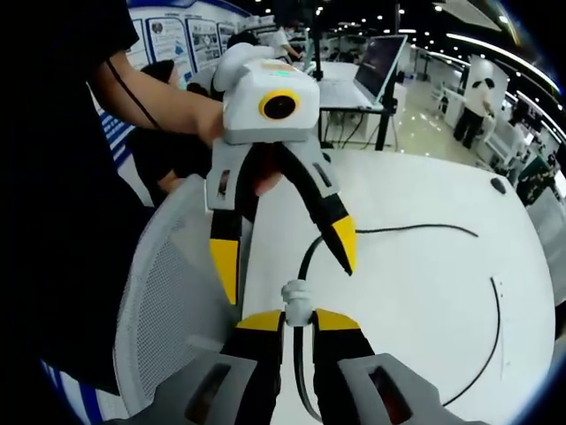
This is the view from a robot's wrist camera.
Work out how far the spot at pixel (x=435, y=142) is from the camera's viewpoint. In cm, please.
206.7 cm

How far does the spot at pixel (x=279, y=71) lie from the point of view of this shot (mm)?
93 mm

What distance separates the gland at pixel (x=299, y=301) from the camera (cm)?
11.3 cm

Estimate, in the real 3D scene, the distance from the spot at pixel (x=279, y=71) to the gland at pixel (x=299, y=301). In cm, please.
15.1 cm

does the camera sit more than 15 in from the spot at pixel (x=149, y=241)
nope

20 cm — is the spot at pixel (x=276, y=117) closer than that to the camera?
yep

